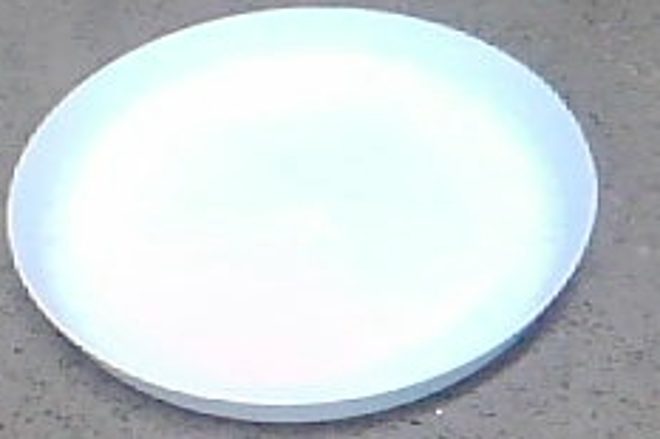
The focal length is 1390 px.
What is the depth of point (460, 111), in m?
0.469
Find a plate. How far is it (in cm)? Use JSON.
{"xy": [284, 216], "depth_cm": 45.1}
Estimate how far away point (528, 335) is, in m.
0.413
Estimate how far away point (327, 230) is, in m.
0.444
